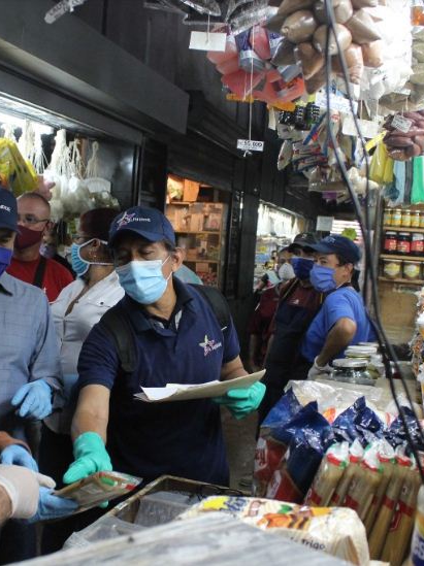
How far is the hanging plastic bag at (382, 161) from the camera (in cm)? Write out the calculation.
Endpoints: (382, 142), (380, 184)
Physical size: about 28.2 cm
Size in pixels = sqrt((382 - 380)^2 + (184 - 142)^2) = 42 px
Focal length: about 660 px
Depth = focal length * physical size / size in pixels = 660 * 28.2 / 42 = 443.1 cm
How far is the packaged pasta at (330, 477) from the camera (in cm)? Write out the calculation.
Endpoints: (345, 441), (313, 505)
Physical size: about 14.8 cm
Size in pixels = sqrt((345 - 313)^2 + (505 - 441)^2) = 72 px
Depth = focal length * physical size / size in pixels = 660 * 14.8 / 72 = 135.7 cm
